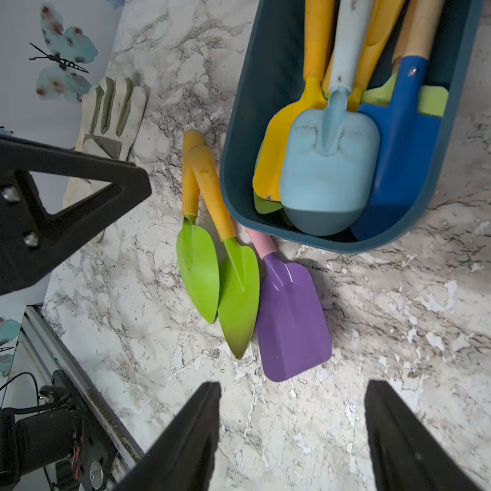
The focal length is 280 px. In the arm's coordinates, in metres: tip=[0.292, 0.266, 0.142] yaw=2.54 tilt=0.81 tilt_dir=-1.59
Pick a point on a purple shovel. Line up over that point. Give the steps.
Purple shovel: at (293, 336)
Where the gripper would land: (377, 346)
Offset right in the picture ≈ -0.069 m
Offset up in the picture ≈ 0.003 m
Picture right, in the arm's axes = (cos(yaw), sin(yaw)) = (cos(2.54), sin(2.54)) = (-0.824, 0.566)
Picture up, in the arm's axes = (-sin(yaw), cos(yaw)) = (-0.566, -0.824)
Move = offset right × picture right + offset up × picture up = -0.069 × (-0.824, 0.566) + 0.003 × (-0.566, -0.824) = (0.055, -0.042) m
Target = tip + move = (0.292, 0.266) + (0.055, -0.042) = (0.347, 0.224) m
Distance to move = √(0.055² + (-0.042)²) = 0.069 m
Lined up before moving (within 0.02 m)? 0.069 ≥ 0.02, so no
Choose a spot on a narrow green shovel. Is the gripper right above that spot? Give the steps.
Narrow green shovel: at (239, 270)
Where the gripper would land: (377, 346)
Offset right in the picture ≈ -0.136 m
Offset up in the picture ≈ 0.060 m
Picture right, in the arm's axes = (cos(yaw), sin(yaw)) = (cos(2.54), sin(2.54)) = (-0.824, 0.566)
Picture up, in the arm's axes = (-sin(yaw), cos(yaw)) = (-0.566, -0.824)
Move = offset right × picture right + offset up × picture up = -0.136 × (-0.824, 0.566) + 0.060 × (-0.566, -0.824) = (0.078, -0.126) m
Target = tip + move = (0.292, 0.266) + (0.078, -0.126) = (0.370, 0.140) m
Distance to move = √(0.078² + (-0.126)²) = 0.148 m
Lined up (within 0.02 m)? 0.148 ≥ 0.02, so no
